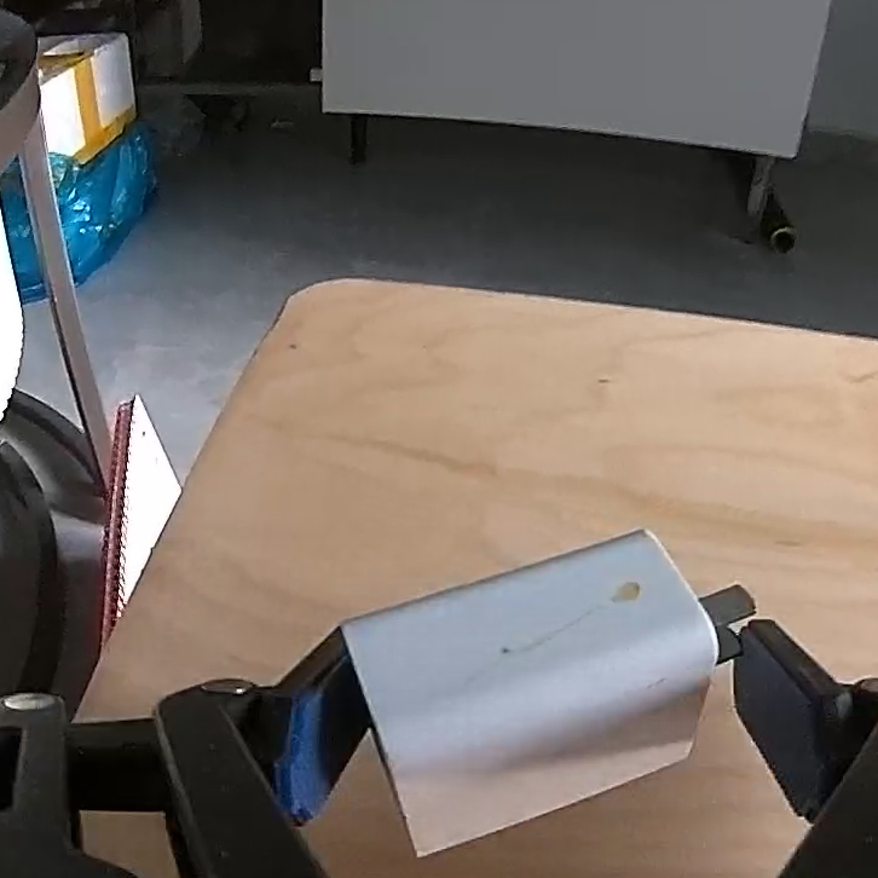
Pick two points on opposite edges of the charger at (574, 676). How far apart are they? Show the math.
True size ≈ 5.0 cm
Edge pixels: (377, 741), (715, 631)
Size in the image = √((715 - 377)² + (741 - 631)²) = 355 px
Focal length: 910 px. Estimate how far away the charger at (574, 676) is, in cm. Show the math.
Depth = focal length · true size / size in the image = 910 · 5.0 / 355 = 12.8 cm
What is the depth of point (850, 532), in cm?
26.8
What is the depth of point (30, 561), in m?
0.625
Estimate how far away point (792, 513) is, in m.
0.272
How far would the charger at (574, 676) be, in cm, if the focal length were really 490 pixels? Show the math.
Depth = focal length · true size / size in the image = 490 · 5.0 / 355 = 6.9 cm
